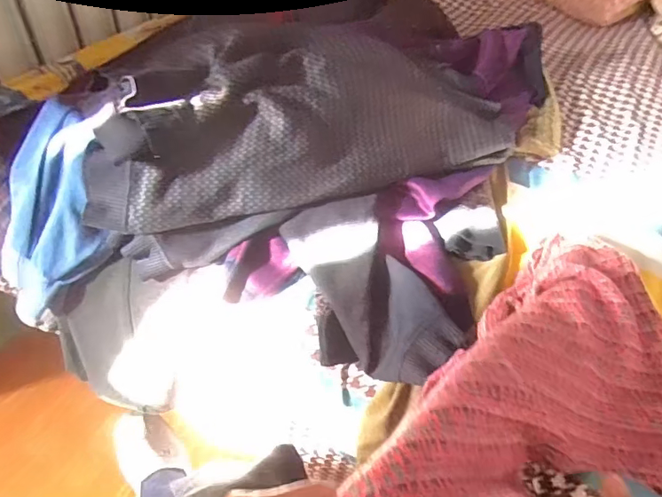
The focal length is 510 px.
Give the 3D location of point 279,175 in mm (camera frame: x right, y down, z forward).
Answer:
(-60, -86, 603)

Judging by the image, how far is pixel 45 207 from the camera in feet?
1.978

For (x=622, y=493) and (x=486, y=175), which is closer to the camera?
(x=622, y=493)

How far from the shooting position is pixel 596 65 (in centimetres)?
98.0

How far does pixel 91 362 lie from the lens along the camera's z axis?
29.70 inches

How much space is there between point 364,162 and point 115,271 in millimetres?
340

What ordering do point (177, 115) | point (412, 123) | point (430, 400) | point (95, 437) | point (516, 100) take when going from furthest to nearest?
1. point (95, 437)
2. point (516, 100)
3. point (412, 123)
4. point (177, 115)
5. point (430, 400)

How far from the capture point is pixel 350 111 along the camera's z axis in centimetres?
66.1

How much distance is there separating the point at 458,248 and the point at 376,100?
0.225 m

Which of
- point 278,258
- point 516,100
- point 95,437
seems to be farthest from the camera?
point 95,437

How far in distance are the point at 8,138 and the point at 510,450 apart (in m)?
0.675

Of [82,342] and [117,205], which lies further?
[82,342]

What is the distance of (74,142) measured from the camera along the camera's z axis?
57.4cm

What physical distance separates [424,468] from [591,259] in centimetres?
41.4

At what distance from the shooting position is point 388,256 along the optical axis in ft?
2.042

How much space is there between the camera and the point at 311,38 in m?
0.703

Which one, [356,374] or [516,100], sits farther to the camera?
[516,100]

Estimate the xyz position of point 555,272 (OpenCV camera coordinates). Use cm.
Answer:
(25.1, 2.7, 57.6)

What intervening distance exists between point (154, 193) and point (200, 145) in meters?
0.075

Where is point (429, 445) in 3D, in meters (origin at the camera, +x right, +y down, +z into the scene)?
(0.063, 0.125, 0.325)

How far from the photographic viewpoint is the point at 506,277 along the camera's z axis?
0.653m

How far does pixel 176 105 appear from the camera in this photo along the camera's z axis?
22.90 inches

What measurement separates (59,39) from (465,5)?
32.82 inches
